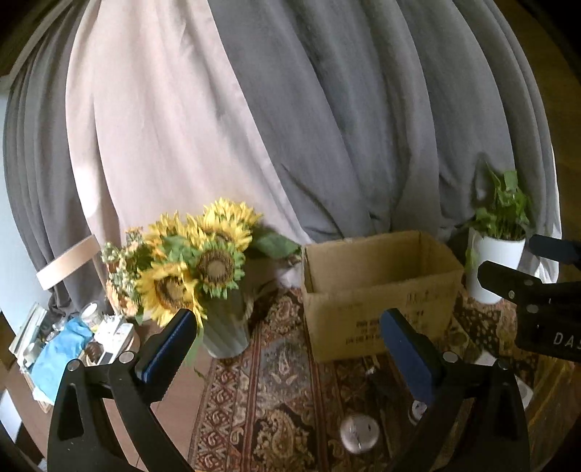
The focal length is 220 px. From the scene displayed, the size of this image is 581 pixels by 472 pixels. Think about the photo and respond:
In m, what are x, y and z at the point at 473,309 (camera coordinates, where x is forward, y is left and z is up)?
(0.321, -0.375, -0.130)

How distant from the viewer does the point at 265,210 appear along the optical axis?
16.35 inches

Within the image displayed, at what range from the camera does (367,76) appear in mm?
308

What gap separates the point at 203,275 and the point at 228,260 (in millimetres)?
35

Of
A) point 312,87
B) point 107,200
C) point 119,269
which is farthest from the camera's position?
point 107,200

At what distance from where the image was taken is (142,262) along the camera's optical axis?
0.245 meters

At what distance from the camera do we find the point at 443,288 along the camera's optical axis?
245 mm

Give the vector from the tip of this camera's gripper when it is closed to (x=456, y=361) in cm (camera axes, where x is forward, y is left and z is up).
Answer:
(-7.3, -6.4, -0.9)

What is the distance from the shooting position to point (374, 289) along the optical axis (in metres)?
0.252

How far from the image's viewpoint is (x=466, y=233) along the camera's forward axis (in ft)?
1.410

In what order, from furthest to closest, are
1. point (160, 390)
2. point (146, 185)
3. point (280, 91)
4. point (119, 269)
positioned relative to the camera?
point (146, 185) → point (280, 91) → point (119, 269) → point (160, 390)

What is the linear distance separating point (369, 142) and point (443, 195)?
25.4cm

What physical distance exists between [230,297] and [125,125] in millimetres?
403

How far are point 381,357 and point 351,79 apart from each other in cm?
46.4

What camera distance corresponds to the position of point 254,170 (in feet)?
1.297

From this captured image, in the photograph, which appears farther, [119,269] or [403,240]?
[403,240]

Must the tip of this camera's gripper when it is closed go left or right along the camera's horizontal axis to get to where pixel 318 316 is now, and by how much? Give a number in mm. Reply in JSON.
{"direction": "right", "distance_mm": 39}

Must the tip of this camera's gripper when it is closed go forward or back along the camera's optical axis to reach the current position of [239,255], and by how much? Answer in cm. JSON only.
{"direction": "forward", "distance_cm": 13.2}

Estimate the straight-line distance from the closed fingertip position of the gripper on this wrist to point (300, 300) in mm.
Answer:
369

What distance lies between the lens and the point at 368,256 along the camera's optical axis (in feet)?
1.284

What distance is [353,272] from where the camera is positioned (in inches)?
16.03

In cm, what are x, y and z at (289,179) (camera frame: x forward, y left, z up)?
(45.3, -0.4, 13.9)

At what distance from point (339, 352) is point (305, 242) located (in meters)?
0.254

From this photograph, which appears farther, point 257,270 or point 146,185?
point 257,270

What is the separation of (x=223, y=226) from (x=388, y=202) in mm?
319

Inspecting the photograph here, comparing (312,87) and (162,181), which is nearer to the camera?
(312,87)

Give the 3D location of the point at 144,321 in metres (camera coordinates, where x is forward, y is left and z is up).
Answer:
(0.504, 0.402, -0.212)
